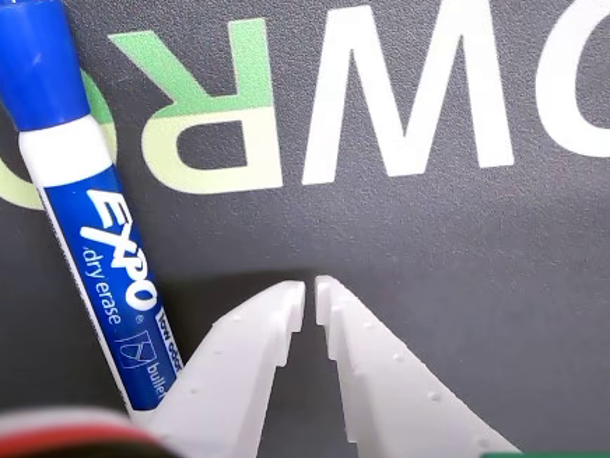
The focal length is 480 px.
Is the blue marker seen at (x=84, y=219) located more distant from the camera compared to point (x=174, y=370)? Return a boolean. false
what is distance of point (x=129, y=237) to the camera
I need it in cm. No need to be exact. 11 centimeters
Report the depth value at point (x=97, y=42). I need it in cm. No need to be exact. 10 centimeters
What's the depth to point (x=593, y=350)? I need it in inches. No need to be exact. 6 inches
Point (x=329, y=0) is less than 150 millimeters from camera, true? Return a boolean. true
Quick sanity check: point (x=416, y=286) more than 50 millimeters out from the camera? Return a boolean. true
